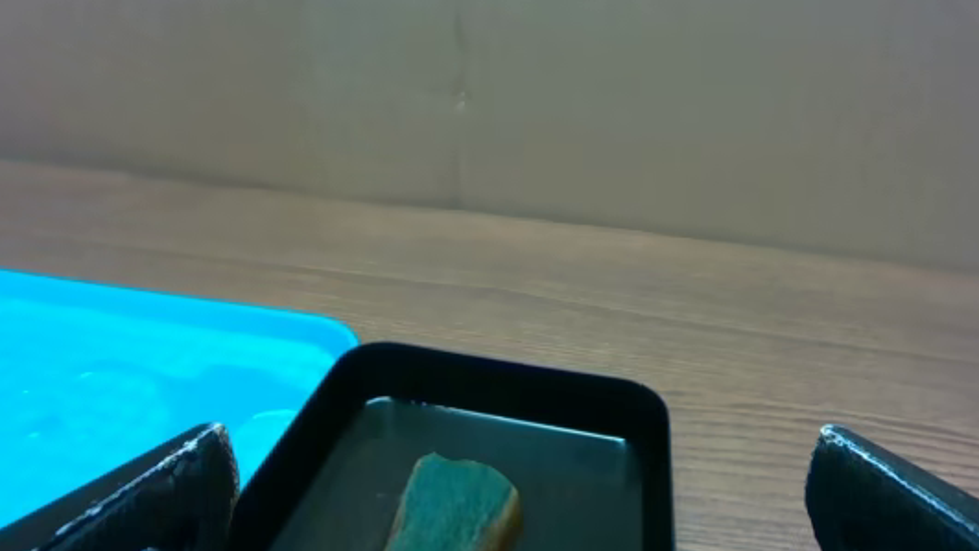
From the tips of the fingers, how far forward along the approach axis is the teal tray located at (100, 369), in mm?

236

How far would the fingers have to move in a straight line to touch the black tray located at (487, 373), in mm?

257

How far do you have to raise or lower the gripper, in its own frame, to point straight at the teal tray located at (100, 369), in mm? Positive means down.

163

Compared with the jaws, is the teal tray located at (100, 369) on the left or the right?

left

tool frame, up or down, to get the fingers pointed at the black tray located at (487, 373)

down

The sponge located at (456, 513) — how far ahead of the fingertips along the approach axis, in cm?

11.7

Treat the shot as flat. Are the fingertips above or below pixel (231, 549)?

above

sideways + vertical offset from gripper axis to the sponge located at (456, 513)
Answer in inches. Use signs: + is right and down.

-1.1, 5.9

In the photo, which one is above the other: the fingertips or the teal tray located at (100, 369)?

the teal tray located at (100, 369)

